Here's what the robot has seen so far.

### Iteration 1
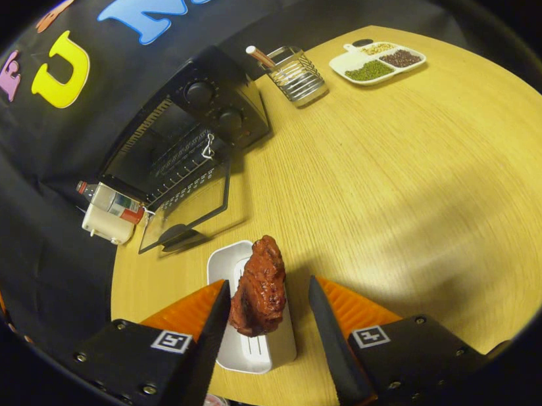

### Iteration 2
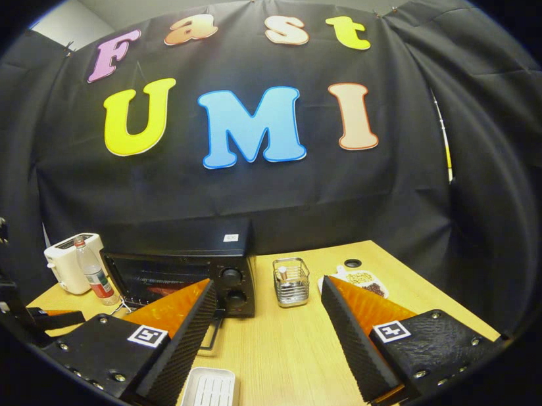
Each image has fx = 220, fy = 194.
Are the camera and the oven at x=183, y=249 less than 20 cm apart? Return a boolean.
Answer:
false
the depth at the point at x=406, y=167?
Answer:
69.9 cm
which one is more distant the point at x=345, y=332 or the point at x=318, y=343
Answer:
the point at x=318, y=343
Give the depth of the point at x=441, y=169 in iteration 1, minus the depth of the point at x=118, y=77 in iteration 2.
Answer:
-38.7 cm
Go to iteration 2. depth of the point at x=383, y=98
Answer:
65.9 cm
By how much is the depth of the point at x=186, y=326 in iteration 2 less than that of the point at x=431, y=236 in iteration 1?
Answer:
5.5 cm
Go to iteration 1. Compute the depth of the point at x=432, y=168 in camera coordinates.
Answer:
15.5 cm
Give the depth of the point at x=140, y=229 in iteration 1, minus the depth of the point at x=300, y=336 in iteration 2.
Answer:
23.7 cm
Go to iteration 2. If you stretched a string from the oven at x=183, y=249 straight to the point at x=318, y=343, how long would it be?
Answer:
33.0 cm
